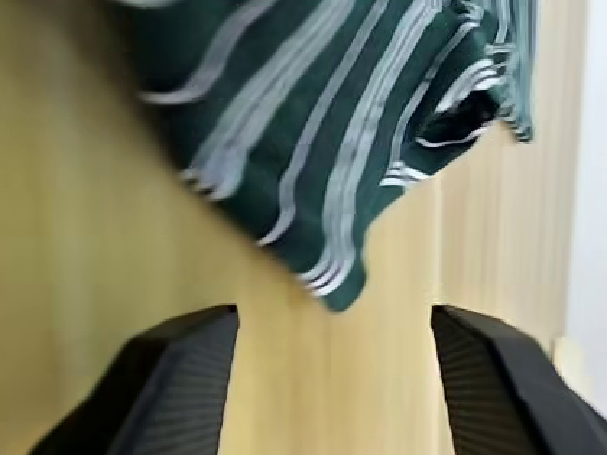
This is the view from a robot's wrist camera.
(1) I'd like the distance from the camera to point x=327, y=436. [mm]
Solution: Depth: 159 millimetres.
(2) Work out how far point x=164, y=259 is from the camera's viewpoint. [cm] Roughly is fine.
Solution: 10 centimetres.
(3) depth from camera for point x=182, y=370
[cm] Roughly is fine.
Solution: About 7 centimetres.
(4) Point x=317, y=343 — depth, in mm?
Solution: Somewhere near 153 millimetres.
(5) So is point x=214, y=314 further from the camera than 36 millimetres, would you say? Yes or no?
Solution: yes
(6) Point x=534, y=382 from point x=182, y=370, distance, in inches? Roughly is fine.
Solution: About 2 inches, straight-line.
